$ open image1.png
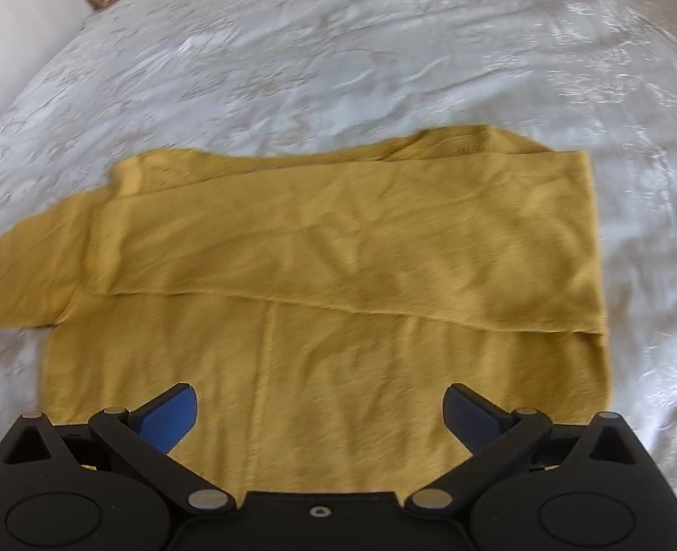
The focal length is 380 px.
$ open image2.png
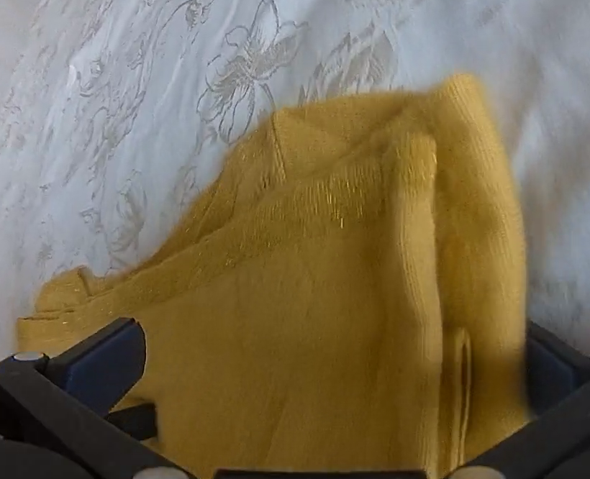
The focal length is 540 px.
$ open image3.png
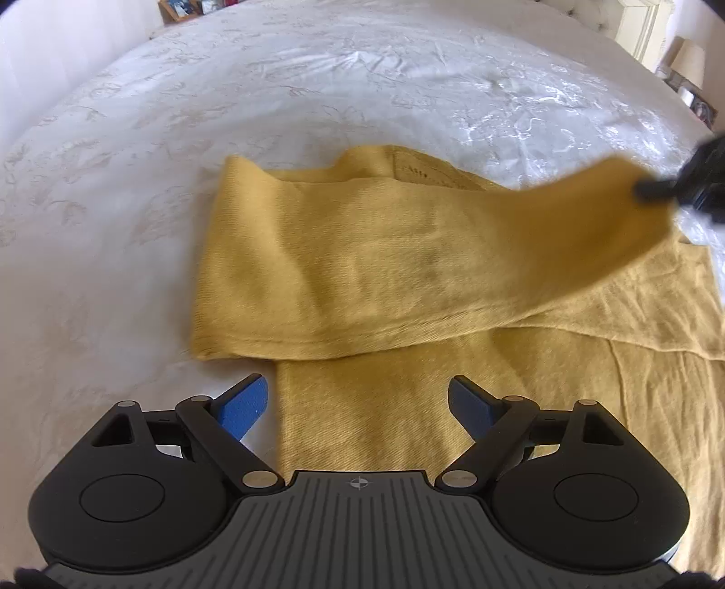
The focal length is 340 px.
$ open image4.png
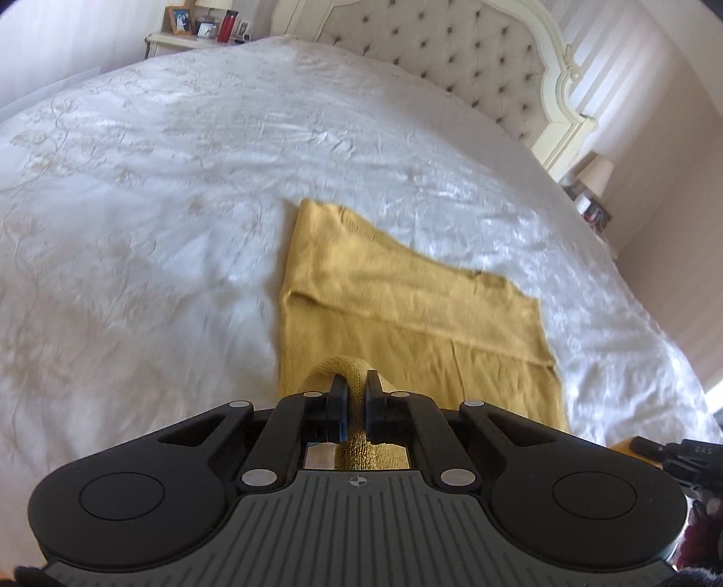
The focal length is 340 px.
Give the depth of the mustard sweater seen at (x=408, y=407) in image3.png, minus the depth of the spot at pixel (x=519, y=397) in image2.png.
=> 5.3 cm
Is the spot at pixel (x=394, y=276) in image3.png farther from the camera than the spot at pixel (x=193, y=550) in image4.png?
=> yes
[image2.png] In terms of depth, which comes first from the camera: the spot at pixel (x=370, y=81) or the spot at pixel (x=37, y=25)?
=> the spot at pixel (x=370, y=81)
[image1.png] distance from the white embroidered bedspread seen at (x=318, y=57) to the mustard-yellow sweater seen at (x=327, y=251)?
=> 25.3 cm
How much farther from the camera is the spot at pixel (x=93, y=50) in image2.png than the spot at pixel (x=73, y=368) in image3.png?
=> 37.8 cm
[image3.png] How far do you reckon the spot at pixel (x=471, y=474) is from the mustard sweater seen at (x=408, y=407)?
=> 9.3 cm
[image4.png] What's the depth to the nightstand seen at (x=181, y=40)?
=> 104.2 cm
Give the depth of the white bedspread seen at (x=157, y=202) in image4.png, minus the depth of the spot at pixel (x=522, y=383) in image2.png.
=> 21.9 cm
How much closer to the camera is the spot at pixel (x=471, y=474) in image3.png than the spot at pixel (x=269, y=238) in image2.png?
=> 10.8 cm
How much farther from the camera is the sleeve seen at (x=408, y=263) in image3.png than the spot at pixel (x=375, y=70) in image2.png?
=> 3.4 cm
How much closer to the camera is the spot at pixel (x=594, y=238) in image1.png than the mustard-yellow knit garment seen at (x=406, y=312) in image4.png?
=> 17.4 cm
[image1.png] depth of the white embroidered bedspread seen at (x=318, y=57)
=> 36.0 cm
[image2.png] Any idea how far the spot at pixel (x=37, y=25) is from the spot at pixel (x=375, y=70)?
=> 97.3 cm
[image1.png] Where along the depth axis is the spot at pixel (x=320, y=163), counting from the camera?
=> 28.1 cm
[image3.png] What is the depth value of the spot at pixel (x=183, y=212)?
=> 20.8 cm
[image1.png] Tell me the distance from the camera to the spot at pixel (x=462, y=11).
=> 38.4 cm
